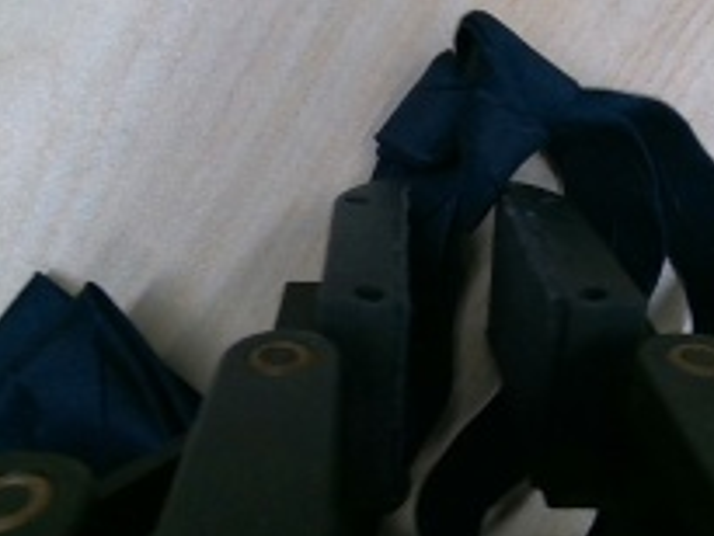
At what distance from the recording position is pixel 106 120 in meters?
0.114

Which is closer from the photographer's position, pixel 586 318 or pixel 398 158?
pixel 586 318

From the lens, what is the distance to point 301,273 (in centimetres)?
11.3

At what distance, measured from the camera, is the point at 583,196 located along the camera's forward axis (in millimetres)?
99

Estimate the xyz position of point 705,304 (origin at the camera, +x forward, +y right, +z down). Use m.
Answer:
(0.097, 0.046, 0.005)

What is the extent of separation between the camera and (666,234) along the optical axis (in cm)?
9.7

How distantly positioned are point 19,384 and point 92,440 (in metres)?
0.012

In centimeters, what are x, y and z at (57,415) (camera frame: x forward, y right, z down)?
(10.0, -3.9, 1.9)

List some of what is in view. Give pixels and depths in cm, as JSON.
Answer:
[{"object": "dark blue cloth", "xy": [597, 172], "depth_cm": 9.8}]

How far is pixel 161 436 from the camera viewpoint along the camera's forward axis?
0.322 ft

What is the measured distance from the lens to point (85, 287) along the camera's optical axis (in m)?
0.113

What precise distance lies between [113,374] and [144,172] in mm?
32

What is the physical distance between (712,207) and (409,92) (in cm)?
4.3

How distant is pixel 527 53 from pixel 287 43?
0.117ft

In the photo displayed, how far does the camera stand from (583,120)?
95 mm

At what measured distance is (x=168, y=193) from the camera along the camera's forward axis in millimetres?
114

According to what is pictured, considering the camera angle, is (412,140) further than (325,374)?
Yes
